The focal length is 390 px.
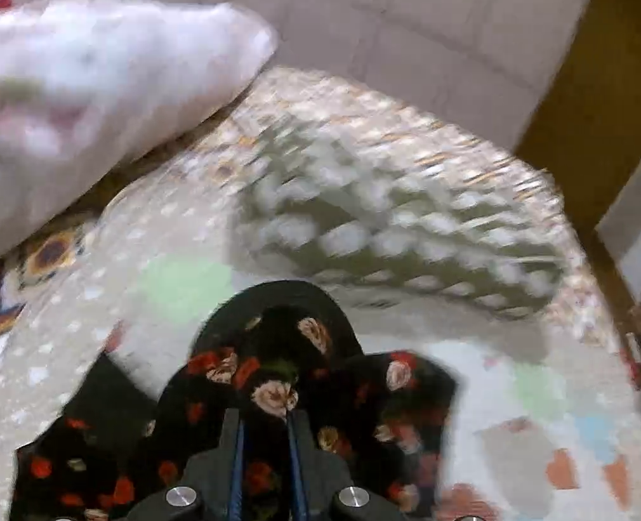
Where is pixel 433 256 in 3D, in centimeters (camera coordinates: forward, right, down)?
(40.9, 12.2, -0.7)

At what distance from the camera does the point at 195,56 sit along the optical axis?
0.433 m

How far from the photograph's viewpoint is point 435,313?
0.443 meters

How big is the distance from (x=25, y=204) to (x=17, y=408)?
176 mm

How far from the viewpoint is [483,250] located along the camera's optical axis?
0.438m

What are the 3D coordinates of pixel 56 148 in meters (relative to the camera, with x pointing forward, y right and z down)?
(0.257, -0.209, -0.101)

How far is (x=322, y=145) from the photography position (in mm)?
408

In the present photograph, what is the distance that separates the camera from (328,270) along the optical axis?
0.392 m

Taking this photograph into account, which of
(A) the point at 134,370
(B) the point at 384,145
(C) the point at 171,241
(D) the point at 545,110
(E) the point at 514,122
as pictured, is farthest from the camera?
(D) the point at 545,110

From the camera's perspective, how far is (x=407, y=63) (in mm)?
1646

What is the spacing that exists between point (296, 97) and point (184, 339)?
0.769 metres

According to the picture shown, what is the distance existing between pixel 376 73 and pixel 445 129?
72.9cm

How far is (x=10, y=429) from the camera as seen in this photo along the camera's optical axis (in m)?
0.178

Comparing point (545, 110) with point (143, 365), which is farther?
point (545, 110)

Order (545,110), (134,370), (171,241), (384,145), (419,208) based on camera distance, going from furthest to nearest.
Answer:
(545,110)
(384,145)
(419,208)
(171,241)
(134,370)

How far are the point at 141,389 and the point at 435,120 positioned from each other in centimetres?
121.3

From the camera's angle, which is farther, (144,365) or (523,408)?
(523,408)

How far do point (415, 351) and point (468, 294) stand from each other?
4.46 inches

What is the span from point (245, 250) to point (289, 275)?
53mm

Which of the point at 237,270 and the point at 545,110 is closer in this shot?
the point at 237,270

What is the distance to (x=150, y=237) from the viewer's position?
0.365 metres

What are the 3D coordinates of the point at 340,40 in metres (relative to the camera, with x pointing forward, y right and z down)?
(1.618, 0.127, -1.034)

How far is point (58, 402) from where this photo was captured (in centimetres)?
21.0
